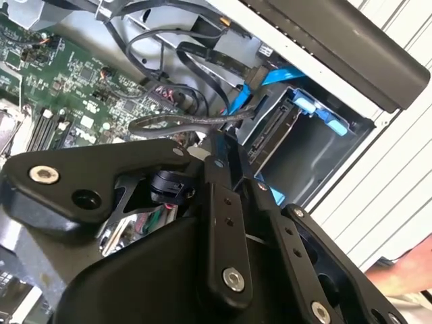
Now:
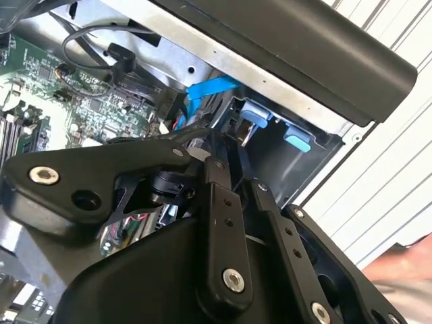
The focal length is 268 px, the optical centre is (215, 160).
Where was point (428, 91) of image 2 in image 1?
[414, 110]
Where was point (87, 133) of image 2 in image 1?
[116, 133]
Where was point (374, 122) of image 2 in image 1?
[399, 109]
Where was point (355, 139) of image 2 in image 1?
[384, 123]
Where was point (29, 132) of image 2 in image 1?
[62, 128]
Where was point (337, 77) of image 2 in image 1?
[374, 72]
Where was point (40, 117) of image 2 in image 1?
[73, 115]
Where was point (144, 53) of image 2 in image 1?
hidden
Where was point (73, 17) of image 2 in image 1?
[144, 21]
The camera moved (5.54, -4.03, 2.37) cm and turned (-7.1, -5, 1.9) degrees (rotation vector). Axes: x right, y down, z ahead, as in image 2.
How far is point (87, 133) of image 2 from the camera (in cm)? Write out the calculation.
Same point in image 1: (116, 133)
Lens distortion: small
Corrected for the turn = (116, 133) rotated by (7.1, 5, -1.9) degrees = (139, 103)
Shift in x = 139 - 87 = 52 px
Pixels from centre = 139 - 215 = -76 px
Depth = (focal length * move right - pixels from centre * move ahead) / shift = (268 * 5.54 - (-76) * 2.37) / 52 = (1484.72 - (-180.12)) / 52 = 1664.84 / 52 = 32.0 cm
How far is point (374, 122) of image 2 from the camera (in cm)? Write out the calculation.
Same point in image 1: (399, 109)
Lens distortion: small
Corrected for the turn = (399, 109) rotated by (7.1, 5, -1.9) degrees = (441, 61)
Shift in x = 441 - 374 = 67 px
Pixels from centre = 441 - 215 = 226 px
Depth = (focal length * move right - pixels from centre * move ahead) / shift = (268 * 5.54 - 226 * 2.37) / 67 = (1484.72 - 535.62) / 67 = 949.1 / 67 = 14.2 cm
